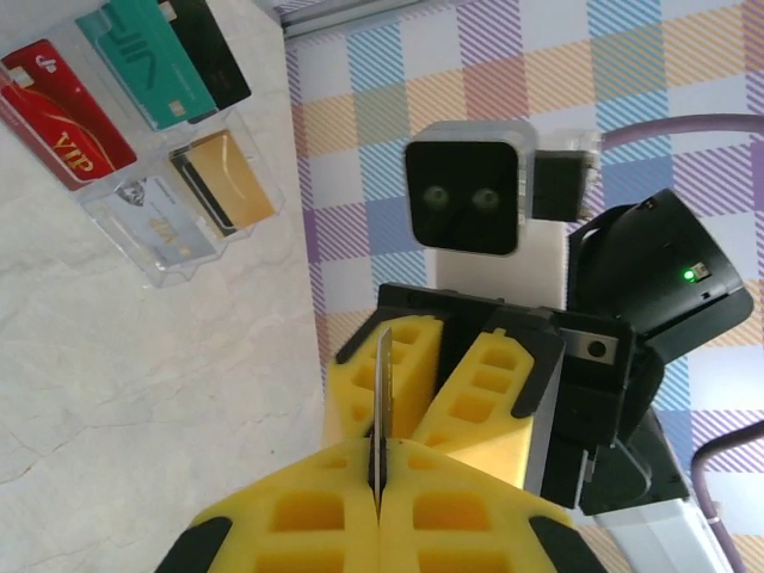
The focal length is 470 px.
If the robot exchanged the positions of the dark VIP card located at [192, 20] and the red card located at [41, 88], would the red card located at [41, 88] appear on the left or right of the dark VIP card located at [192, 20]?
right
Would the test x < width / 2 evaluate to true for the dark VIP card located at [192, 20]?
yes
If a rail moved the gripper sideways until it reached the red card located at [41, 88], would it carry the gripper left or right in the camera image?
left
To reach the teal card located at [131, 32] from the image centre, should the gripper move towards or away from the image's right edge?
away from
